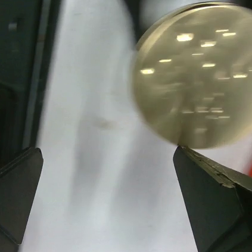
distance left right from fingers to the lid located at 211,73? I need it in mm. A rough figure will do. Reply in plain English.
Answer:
For the lid located at 211,73: 57 millimetres to the right.
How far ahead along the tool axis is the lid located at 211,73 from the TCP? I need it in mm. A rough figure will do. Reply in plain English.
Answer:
Approximately 15 millimetres.
